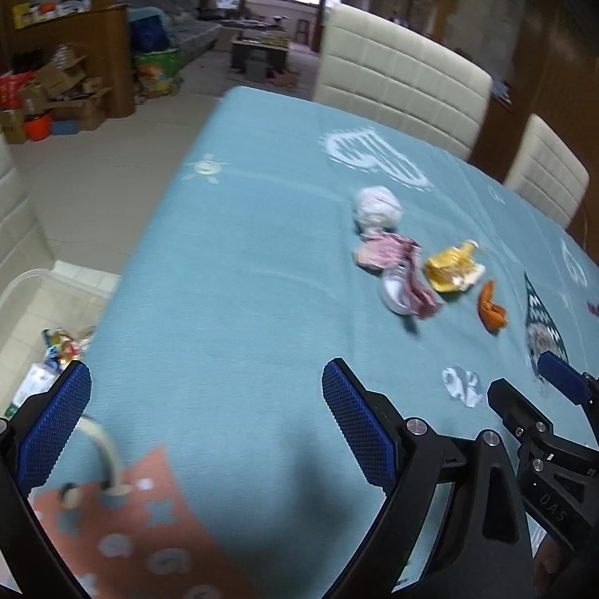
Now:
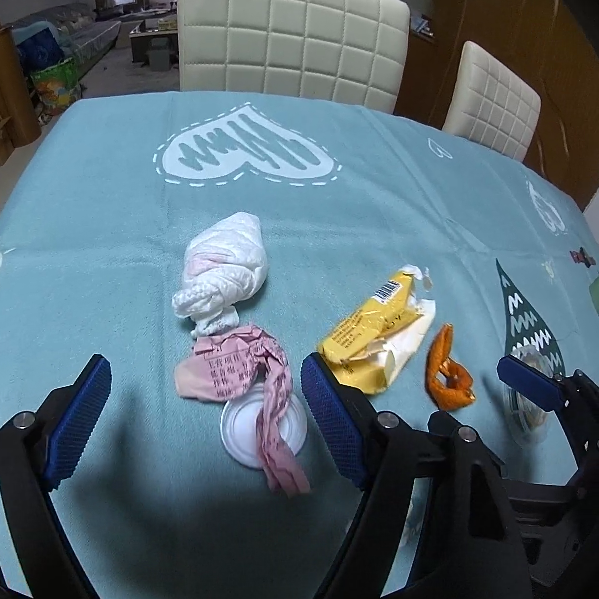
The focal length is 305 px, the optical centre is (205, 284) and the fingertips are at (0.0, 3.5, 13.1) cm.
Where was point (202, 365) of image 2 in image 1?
[374, 246]
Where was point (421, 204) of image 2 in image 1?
[479, 221]
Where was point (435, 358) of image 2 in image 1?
[484, 294]
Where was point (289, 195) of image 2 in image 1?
[404, 190]
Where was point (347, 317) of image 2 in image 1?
[439, 252]
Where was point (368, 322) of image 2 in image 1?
[450, 257]
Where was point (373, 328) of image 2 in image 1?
[453, 260]
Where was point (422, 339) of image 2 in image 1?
[476, 282]
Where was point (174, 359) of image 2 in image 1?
[351, 245]
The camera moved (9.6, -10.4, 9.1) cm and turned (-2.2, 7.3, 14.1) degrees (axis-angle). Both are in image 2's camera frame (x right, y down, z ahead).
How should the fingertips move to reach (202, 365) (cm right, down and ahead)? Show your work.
Match in image 1: (374, 246)
Lens distortion: too large to triangulate
Depth: about 13.6 cm
Right of the camera = (x - centre x) * depth / focal length = (202 - 205) * 13.6 / 305 = -0.1 cm
Down from the camera = (y - centre y) * depth / focal length = (365 - 284) * 13.6 / 305 = 3.6 cm
Offset = (right, down, depth) - fingertips = (-0.1, 3.6, 13.6) - (0.0, 3.5, 13.1) = (-0.1, 0.1, 0.5) cm
If I closed now, would that point be between the fingertips? yes
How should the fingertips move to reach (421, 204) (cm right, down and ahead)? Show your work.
Match in image 1: (479, 221)
Lens distortion: too large to triangulate
Depth: about 22.8 cm
Right of the camera: about 20.4 cm
Down from the camera: about -7.6 cm
Offset = (right, down, depth) - fingertips = (20.4, -7.6, 22.8) - (0.0, 3.5, 13.1) = (20.4, -11.1, 9.7) cm
If I closed now, would that point be between the fingertips? no
